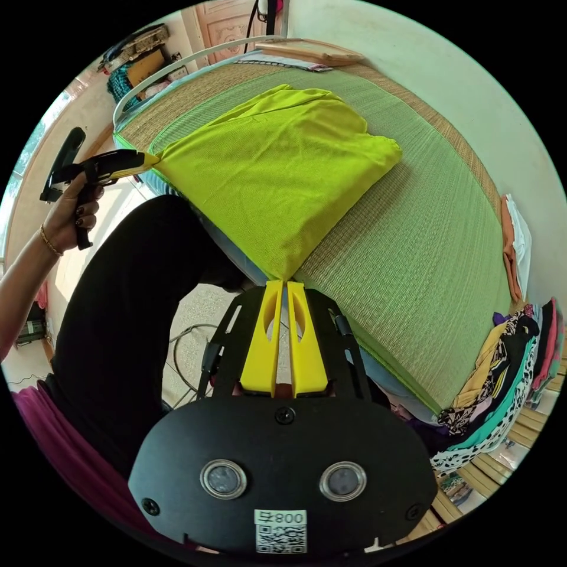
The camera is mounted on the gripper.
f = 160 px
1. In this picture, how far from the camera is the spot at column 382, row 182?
198 mm
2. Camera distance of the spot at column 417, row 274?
191 mm
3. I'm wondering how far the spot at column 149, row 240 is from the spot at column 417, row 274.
369 mm
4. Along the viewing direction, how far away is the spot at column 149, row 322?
161 mm
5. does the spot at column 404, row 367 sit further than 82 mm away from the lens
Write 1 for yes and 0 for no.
1
